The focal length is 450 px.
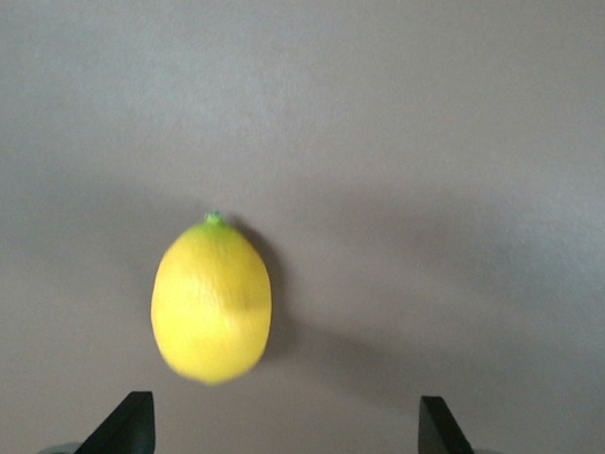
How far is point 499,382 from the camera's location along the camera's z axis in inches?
10.74

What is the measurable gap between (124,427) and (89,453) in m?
0.014

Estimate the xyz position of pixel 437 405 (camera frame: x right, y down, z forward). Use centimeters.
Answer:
(4.2, 5.6, 13.6)

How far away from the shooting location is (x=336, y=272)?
27.0 cm

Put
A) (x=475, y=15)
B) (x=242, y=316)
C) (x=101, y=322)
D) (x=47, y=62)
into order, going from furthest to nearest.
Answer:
(x=101, y=322) → (x=47, y=62) → (x=475, y=15) → (x=242, y=316)

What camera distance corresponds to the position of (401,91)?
0.251 meters

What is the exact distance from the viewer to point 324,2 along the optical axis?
24.8 cm

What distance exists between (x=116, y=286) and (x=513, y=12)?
10.92 inches

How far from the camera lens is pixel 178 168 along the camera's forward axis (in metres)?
0.267

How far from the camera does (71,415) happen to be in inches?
11.72

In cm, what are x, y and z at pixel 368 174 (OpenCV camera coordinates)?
(3.8, -3.0, 26.0)

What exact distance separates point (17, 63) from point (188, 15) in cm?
10.3

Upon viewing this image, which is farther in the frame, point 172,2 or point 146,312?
point 146,312

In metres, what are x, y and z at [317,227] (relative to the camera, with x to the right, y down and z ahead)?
(0.009, 0.000, 0.266)

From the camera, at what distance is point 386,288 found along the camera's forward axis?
26.9cm

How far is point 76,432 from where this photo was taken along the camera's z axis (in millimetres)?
299

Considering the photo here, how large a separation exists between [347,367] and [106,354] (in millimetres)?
155

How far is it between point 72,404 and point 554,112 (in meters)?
0.348

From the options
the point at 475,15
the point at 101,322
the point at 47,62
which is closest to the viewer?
the point at 475,15

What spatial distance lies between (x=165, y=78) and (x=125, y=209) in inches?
3.15

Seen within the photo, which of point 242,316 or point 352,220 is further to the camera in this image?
point 352,220

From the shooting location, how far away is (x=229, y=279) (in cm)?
20.9

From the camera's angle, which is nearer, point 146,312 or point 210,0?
point 210,0
